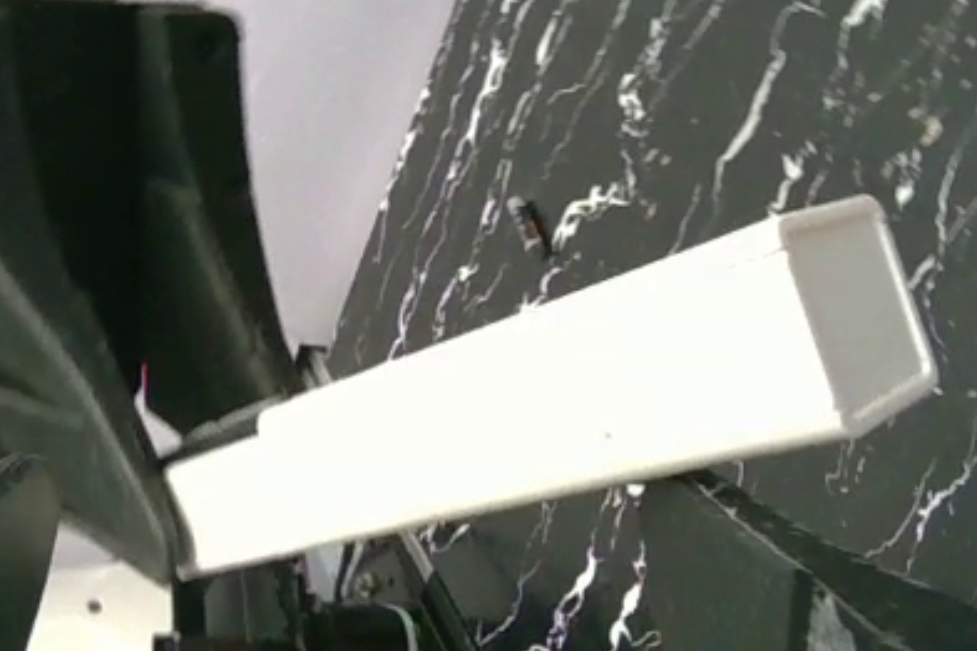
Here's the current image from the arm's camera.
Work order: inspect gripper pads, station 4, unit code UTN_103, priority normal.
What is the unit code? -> UTN_103
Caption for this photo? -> White bar-shaped object above a black marbled surface
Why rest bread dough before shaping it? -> Resting relaxes the gluten, so the dough stretches without springing back.
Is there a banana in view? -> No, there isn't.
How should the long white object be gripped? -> Grip it across its narrower width, gently but firmly, so it doesn't twist or slip.
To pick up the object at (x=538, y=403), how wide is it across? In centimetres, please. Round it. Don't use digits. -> two centimetres
